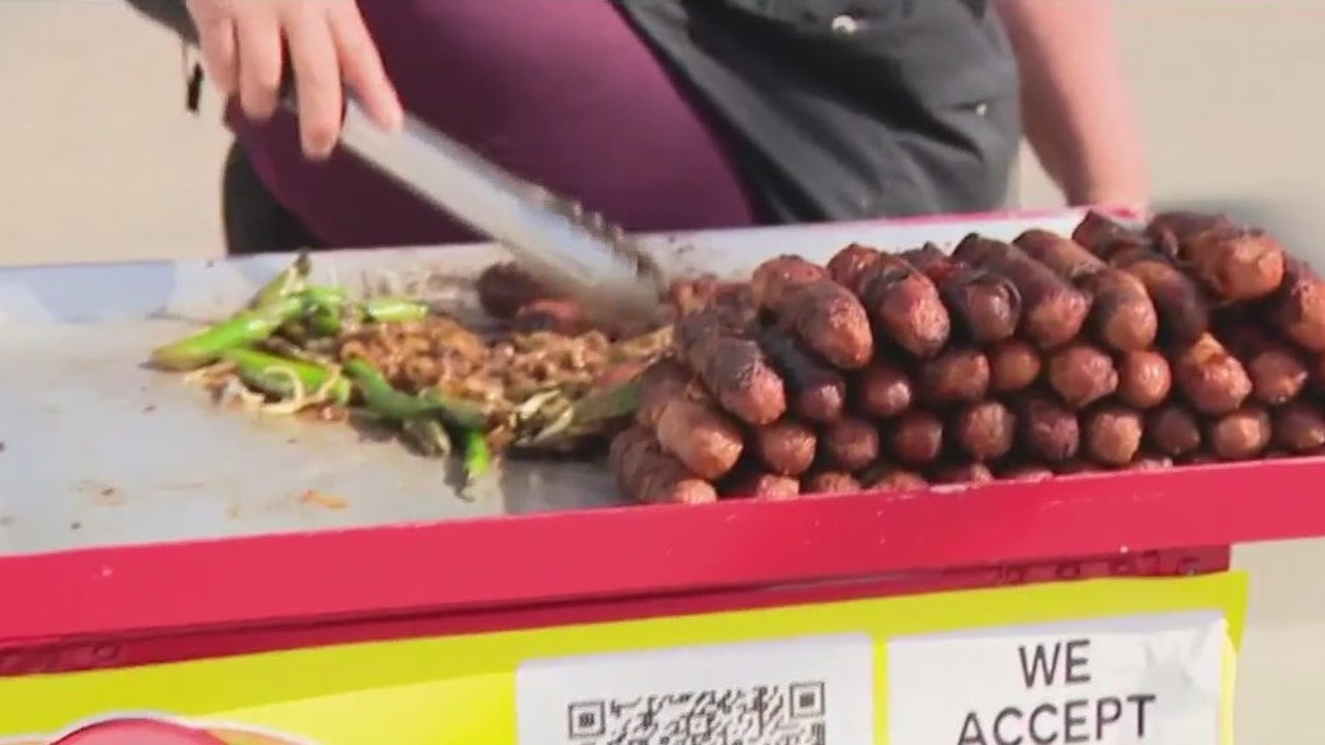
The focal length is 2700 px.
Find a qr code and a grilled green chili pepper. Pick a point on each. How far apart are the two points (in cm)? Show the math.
Qr code: at (704, 716), depth ≈ 149.2 cm
Grilled green chili pepper: at (227, 335), depth ≈ 177.1 cm
Gap across the image ≈ 37.5 cm
Depth gap = 177.1 - 149.2 = 27.9 cm
Total distance = √(gap across the image² + depth gap²) = √(37.5² + 27.9²) = 46.7 cm
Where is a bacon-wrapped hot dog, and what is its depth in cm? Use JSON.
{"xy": [1103, 288], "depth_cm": 151.6}
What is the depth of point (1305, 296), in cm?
151.8
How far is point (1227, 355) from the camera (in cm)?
152.2
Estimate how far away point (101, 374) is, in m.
1.73
